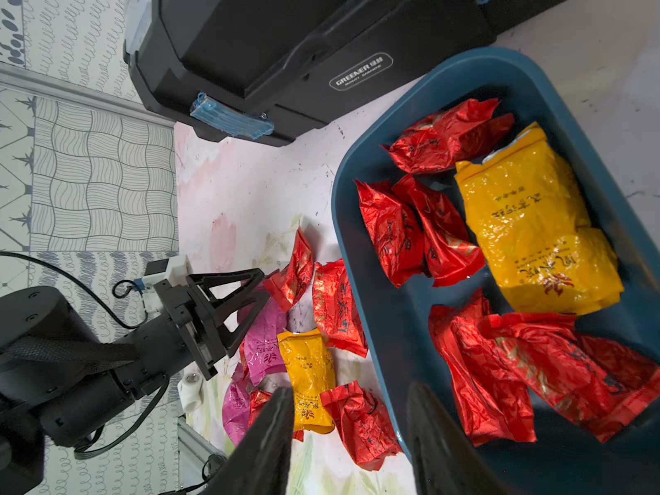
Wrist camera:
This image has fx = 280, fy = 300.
which one closer to camera, the spot at pixel <611, 63> or the spot at pixel <468, 44>?
A) the spot at pixel <468, 44> B) the spot at pixel <611, 63>
B
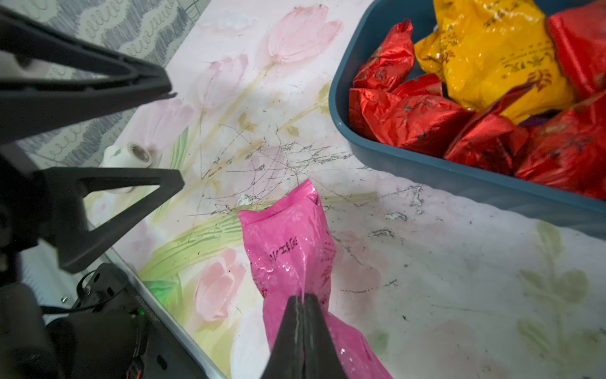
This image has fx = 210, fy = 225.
which one closer to camera, the spot at pixel <76, 54> or the spot at pixel <542, 258>?
A) the spot at pixel <542, 258> B) the spot at pixel <76, 54>
B
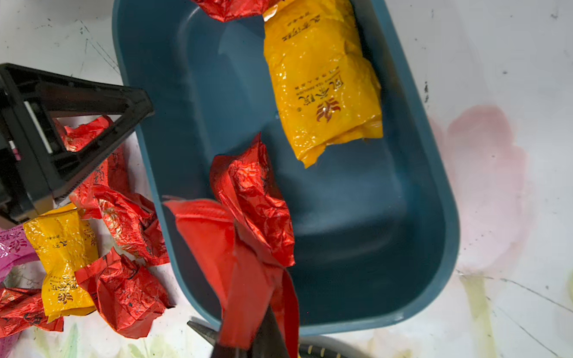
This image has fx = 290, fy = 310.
which one closer to camera, the spot at pixel <469, 115> or the spot at pixel <191, 149>?
A) the spot at pixel <191, 149> B) the spot at pixel <469, 115>
B
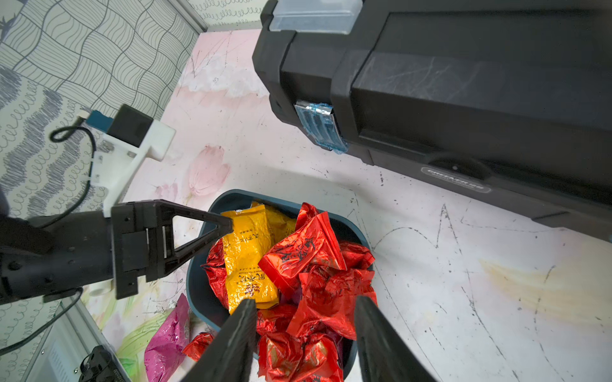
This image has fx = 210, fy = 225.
which one closer to camera, the spot at pixel <127, 90> or the spot at pixel <376, 180>?
A) the spot at pixel <127, 90> B) the spot at pixel <376, 180>
B
